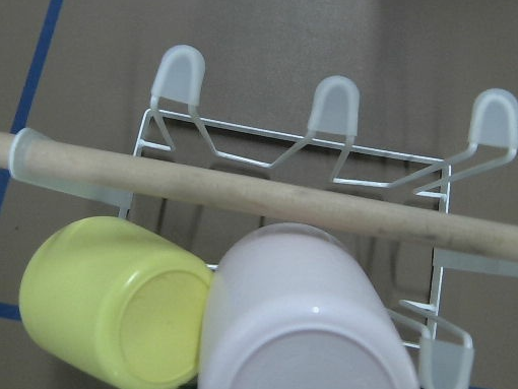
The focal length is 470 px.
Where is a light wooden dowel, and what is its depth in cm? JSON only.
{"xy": [269, 204], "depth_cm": 17.2}
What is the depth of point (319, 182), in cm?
34.9
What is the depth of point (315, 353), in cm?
15.5
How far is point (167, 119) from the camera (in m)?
0.355
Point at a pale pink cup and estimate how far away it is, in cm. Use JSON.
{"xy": [319, 336], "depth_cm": 15.5}
